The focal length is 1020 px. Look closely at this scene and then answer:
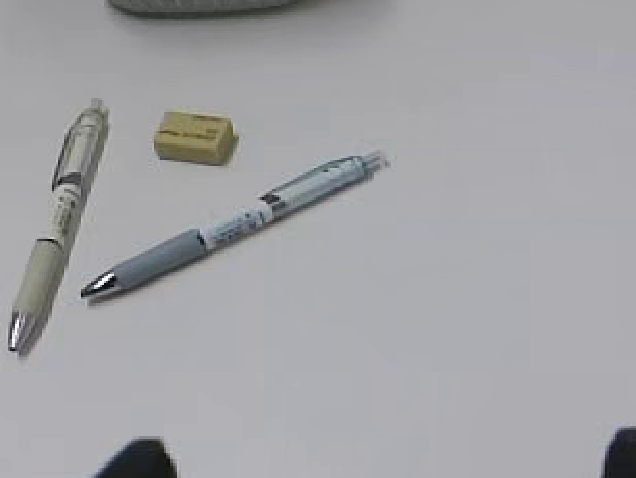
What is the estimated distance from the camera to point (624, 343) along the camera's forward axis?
386 mm

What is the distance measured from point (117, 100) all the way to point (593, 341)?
0.261 metres

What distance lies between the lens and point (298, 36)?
1.736 feet

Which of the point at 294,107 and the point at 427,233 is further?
the point at 294,107

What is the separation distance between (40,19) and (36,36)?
1.4cm

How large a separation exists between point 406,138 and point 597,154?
0.287 ft

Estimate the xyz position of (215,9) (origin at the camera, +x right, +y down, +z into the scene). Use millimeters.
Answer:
(-52, -118, 540)

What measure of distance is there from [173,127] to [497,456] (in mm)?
218

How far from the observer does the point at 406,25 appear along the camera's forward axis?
1.727 feet

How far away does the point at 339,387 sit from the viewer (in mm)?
387

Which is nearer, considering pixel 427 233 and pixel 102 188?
pixel 427 233

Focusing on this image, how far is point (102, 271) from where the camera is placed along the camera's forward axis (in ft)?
1.444

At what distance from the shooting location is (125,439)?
38.4cm

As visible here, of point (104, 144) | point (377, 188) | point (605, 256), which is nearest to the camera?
point (605, 256)

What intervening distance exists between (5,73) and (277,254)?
191 millimetres

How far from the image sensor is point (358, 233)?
0.438 metres

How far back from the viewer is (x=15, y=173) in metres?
0.484

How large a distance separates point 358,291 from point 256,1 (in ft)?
0.630

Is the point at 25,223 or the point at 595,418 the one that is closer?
the point at 595,418

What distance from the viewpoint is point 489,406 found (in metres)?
0.374

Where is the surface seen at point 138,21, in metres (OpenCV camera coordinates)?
(-0.093, -0.113, 0.551)

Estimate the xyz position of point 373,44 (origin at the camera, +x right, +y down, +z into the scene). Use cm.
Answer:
(2.8, -9.8, 51.9)

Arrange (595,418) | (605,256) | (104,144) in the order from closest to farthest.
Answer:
(595,418) < (605,256) < (104,144)
